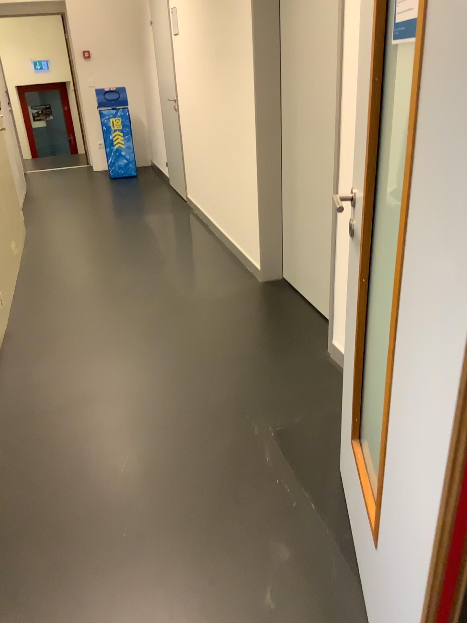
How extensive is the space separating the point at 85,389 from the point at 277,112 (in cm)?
192

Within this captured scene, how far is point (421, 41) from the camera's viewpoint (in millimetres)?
758

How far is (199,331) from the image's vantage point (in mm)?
2900

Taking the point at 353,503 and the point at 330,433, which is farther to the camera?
the point at 330,433

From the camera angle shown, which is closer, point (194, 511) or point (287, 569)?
point (287, 569)

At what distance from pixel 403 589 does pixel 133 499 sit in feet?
3.62

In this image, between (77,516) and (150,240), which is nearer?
(77,516)

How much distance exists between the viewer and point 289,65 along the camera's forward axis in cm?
285

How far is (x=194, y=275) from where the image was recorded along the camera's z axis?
3.67m

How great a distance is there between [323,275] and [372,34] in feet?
6.12

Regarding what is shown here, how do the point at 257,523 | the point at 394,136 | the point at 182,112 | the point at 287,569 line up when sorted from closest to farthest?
the point at 394,136 < the point at 287,569 < the point at 257,523 < the point at 182,112

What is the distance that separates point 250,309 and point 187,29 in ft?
8.77

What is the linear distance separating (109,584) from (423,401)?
1.18 meters

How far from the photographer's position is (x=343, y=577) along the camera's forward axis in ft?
4.87

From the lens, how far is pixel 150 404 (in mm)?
2311

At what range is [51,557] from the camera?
1.60 meters

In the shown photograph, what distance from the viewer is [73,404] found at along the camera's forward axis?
2.34 m

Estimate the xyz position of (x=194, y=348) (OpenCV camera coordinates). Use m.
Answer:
(-0.20, 0.23, 2.73)

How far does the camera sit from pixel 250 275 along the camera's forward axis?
143 inches

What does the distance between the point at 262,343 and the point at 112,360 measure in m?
0.79

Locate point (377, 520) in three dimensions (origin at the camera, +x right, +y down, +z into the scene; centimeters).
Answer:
(33, 49, 118)

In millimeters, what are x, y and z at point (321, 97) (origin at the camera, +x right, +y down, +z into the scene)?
(434, -1015, 2529)

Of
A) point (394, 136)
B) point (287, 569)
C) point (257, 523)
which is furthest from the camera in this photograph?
point (257, 523)
